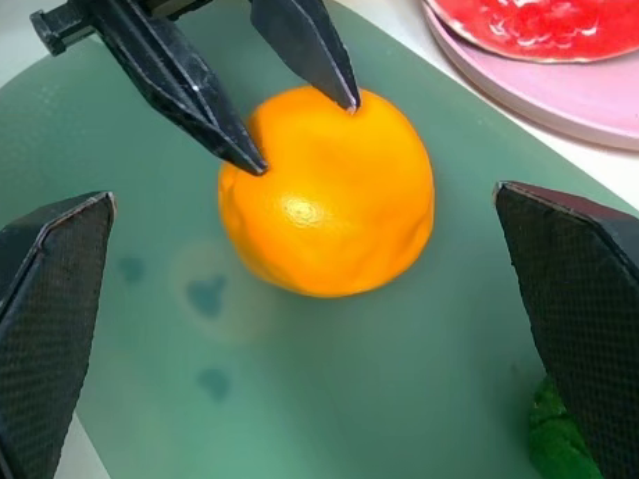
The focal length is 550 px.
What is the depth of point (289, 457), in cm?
16.8
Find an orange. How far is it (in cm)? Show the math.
Location: (335, 221)
Opposite edges: (218, 191), (434, 191)
Apparent size = 434 - 218 = 216 px
Actual size ≈ 6.7 cm
Distance = focal length × actual size / apparent size = 550 × 6.7 / 216 = 17.1 cm
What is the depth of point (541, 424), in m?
0.15
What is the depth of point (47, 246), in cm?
7.2
